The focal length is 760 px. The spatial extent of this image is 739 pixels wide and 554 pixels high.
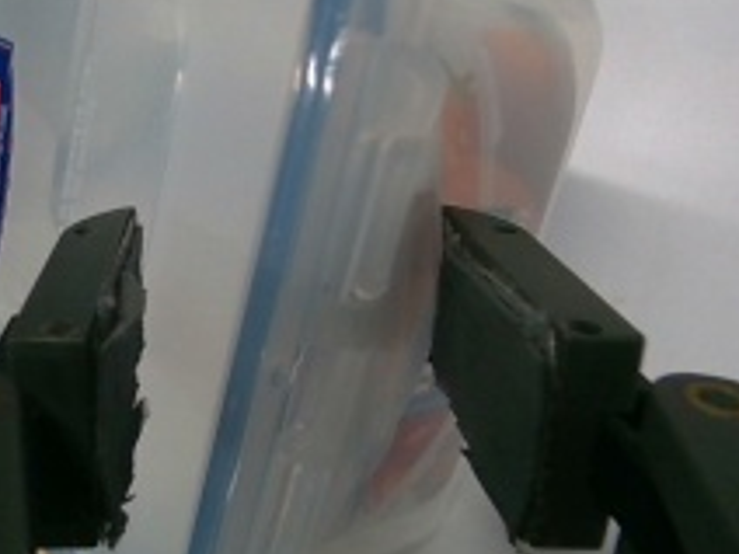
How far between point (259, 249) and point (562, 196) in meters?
0.11

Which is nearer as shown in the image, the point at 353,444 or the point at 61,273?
the point at 61,273

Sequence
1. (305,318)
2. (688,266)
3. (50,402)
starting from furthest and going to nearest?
(688,266)
(305,318)
(50,402)

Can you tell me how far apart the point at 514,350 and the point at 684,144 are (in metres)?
0.11

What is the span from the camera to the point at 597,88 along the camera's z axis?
182mm

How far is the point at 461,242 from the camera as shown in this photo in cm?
9.4

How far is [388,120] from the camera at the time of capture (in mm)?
84

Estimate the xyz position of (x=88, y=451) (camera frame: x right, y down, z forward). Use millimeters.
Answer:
(-26, 16, 68)

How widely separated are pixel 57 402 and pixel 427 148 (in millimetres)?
52

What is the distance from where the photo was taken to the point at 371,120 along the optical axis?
8.3 cm

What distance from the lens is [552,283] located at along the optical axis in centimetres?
8.3

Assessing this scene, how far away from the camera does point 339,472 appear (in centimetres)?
10.6

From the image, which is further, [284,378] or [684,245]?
[684,245]

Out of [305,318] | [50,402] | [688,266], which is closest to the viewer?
[50,402]

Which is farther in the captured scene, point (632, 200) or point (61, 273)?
point (632, 200)

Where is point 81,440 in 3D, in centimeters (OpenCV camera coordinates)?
(-2.6, 1.5, 6.7)

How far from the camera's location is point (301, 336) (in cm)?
8.9

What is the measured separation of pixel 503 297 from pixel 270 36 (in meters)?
0.04

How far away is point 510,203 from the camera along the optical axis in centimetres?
13.2

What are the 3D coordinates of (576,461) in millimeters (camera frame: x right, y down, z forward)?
(19, 17, 77)

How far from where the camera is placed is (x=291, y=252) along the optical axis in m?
0.08

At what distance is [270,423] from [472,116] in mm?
49
